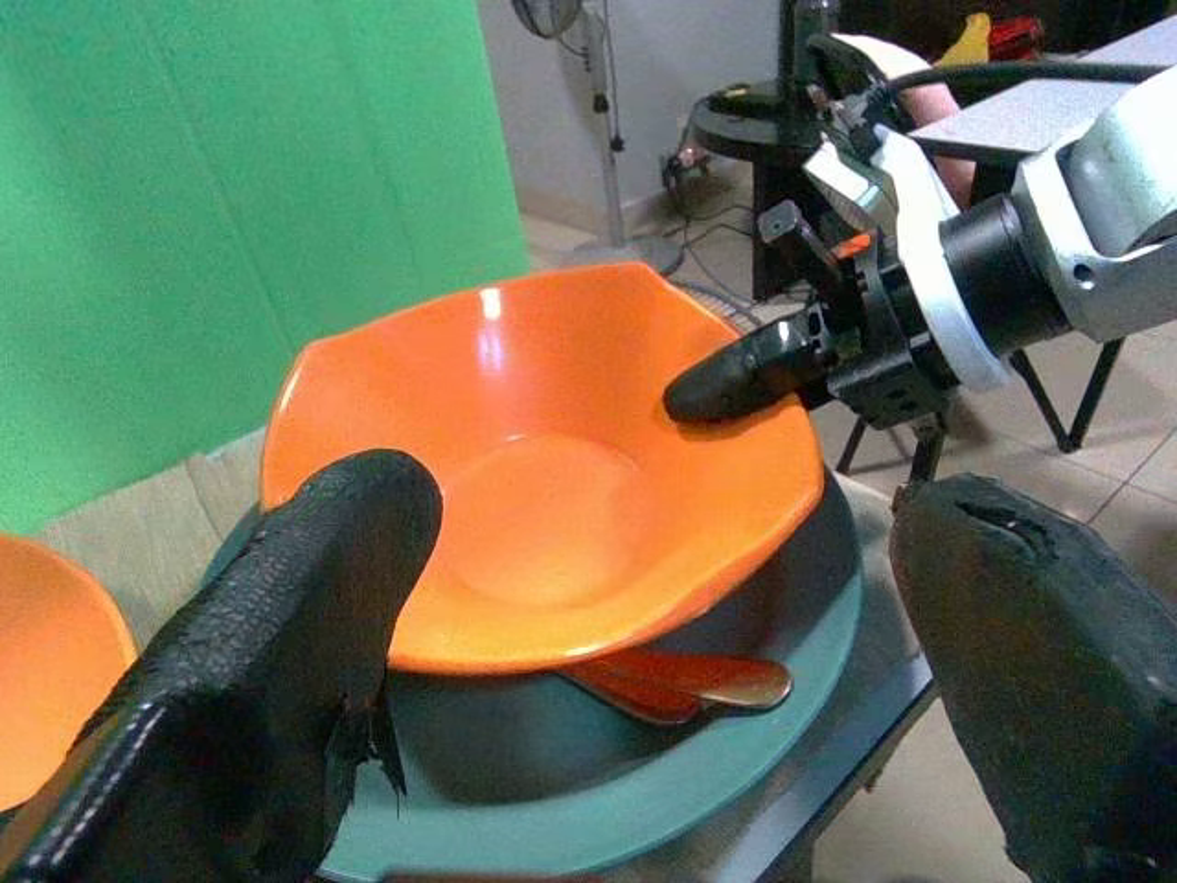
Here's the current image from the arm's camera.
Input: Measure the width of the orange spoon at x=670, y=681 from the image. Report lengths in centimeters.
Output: 2.0 centimeters
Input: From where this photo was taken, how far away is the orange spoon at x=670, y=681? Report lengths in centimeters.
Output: 22.9 centimeters
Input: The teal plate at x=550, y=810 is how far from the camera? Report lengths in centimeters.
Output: 21.4 centimeters
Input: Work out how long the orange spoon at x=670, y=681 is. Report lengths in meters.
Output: 0.066 meters
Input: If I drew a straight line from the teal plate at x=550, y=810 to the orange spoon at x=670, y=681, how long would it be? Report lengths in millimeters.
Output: 50 millimeters
